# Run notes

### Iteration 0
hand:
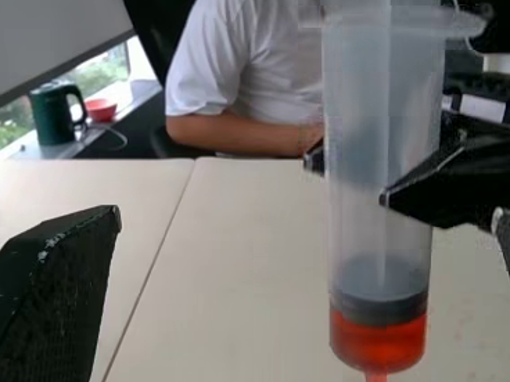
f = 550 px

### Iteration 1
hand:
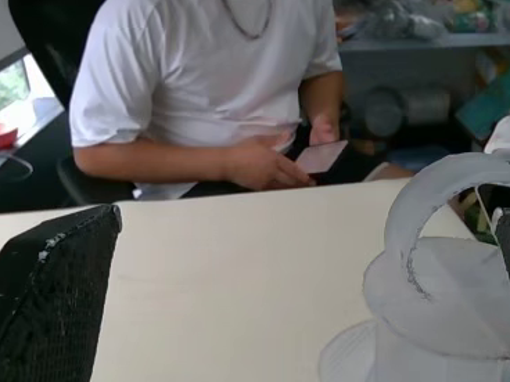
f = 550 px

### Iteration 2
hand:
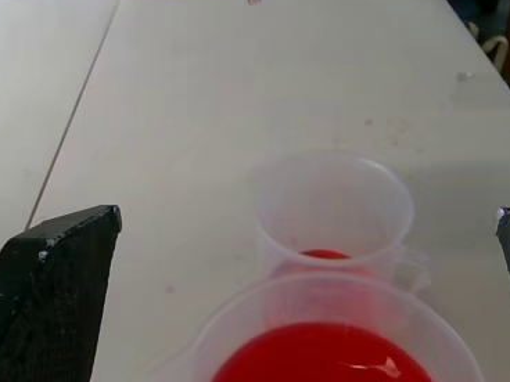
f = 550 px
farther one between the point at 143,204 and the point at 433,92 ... The point at 433,92.
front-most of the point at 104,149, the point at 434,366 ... The point at 434,366.
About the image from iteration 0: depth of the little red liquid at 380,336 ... 20.7 centimeters.
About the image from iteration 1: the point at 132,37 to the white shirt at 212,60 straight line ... 14.3 centimeters.
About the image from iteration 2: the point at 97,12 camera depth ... 65.6 centimeters.
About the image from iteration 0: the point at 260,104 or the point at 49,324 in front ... The point at 49,324.
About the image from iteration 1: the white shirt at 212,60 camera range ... 94.1 centimeters.
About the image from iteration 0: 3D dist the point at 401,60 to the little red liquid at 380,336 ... 10.4 centimeters.
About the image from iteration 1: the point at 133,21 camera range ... 86.8 centimeters.
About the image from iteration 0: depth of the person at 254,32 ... 98.4 centimeters.
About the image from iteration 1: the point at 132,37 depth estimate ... 87.2 centimeters.
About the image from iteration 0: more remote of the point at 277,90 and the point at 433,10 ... The point at 277,90.
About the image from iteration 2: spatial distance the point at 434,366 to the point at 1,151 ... 38.1 centimeters.
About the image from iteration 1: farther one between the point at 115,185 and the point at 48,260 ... The point at 115,185.
